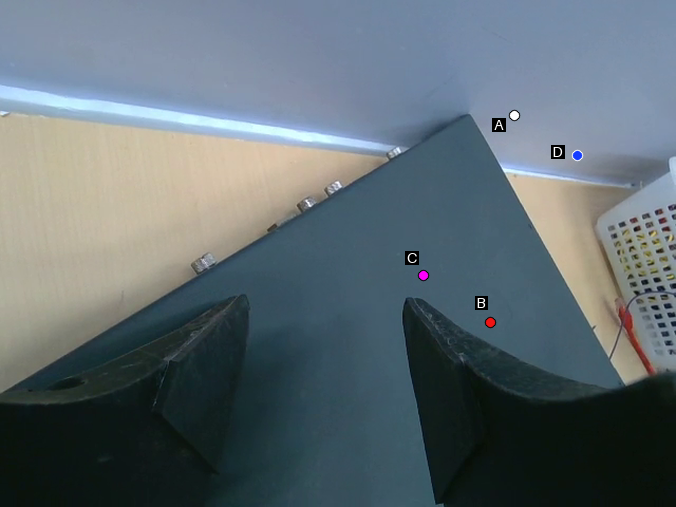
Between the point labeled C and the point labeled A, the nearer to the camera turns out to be the point labeled C.
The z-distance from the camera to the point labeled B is 24.8 cm.
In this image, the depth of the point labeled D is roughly 45.4 cm.
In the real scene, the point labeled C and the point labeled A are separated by 18.4 cm, point to point.
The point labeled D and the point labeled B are 30.9 cm apart.
